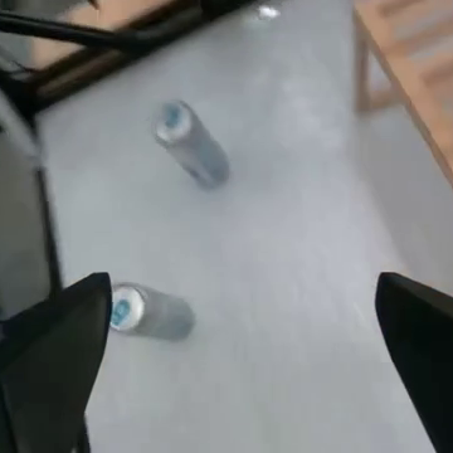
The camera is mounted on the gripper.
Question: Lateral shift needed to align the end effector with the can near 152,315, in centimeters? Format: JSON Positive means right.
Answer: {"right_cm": -6.5}

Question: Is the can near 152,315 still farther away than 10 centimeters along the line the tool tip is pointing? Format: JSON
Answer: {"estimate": true}

